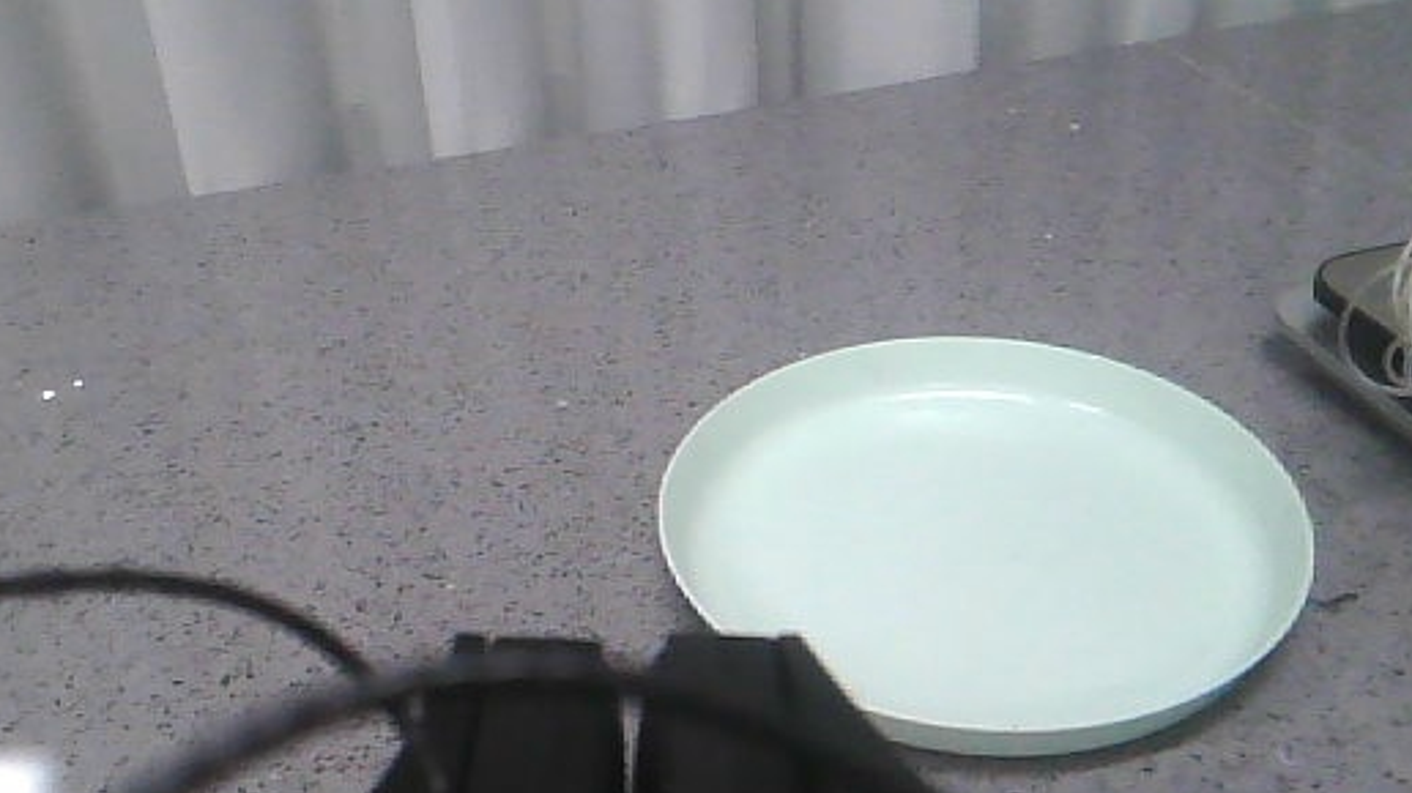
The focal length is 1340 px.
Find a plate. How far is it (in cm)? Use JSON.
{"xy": [1024, 545], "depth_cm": 40.4}
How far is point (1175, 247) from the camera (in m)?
0.55
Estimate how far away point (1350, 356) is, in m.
0.43
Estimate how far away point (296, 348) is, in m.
0.55
